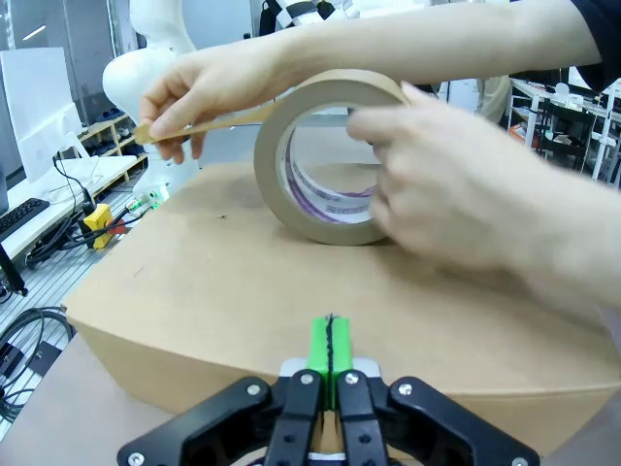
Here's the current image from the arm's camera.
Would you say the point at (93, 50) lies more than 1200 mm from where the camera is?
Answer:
Yes.
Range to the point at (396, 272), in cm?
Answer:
21 cm.
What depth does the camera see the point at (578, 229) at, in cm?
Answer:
12 cm.
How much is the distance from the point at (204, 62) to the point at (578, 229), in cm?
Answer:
29 cm.
